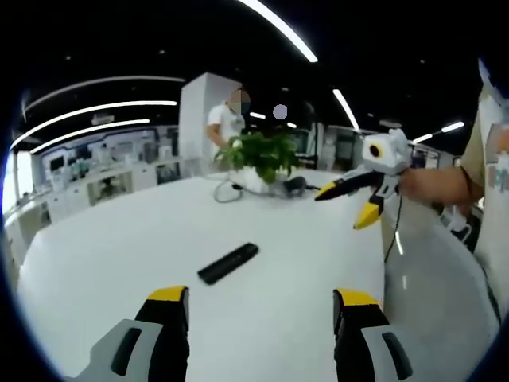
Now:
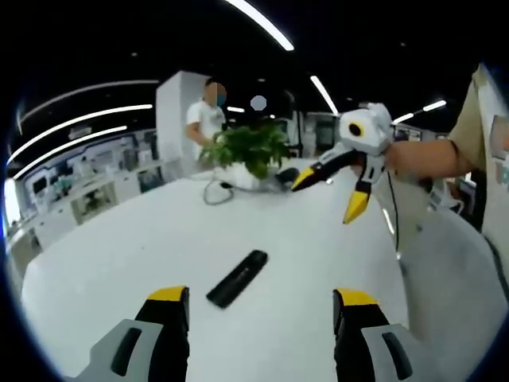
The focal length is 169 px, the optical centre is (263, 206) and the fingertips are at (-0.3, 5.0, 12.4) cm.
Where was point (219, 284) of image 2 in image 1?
[211, 265]
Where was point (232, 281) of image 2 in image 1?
[223, 264]
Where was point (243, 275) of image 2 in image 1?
[234, 261]
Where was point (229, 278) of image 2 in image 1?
[221, 261]
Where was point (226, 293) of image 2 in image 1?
[215, 272]
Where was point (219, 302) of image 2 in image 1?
[208, 279]
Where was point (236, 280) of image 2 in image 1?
[227, 263]
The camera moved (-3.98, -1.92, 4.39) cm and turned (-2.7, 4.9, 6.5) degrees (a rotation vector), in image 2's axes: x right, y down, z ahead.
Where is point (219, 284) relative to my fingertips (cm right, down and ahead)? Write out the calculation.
Match in image 1: (211, 265)
Lens distortion: too large to triangulate
Estimated depth ≈ 26.0 cm
Right of the camera ≈ -7.6 cm
Down from the camera ≈ 13.4 cm
From the fingertips = (right, down, depth) − fingertips = (-7.6, 13.4, 26.0) − (-0.3, 5.0, 12.4) = (-7.3, 8.4, 13.6) cm
Would the fingertips close on that exact spot? no
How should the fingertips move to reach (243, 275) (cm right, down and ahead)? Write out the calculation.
Match in image 1: (234, 261)
Lens distortion: small
Without the rotation = (234, 261) rotated by (2.7, -4.9, -6.5) degrees = (225, 257)
Disparity in x = 225 − 243 = -18 px
Pixels from centre = 225 − 263 = -38 px
Depth = (focal length × move right − pixels from centre × move ahead) ÷ disparity = (169 × (-3.98) − (-38) × 4.39) ÷ (-18) = (-672.62 − (-166.82)) ÷ (-18) = -505.8 ÷ (-18) = 28.1 cm
Right of the camera ≈ -3.5 cm
Down from the camera ≈ 12.3 cm
From the fingertips = (right, down, depth) − fingertips = (-3.5, 12.3, 28.1) − (-0.3, 5.0, 12.4) = (-3.2, 7.3, 15.7) cm
Would the fingertips close on that exact spot? no
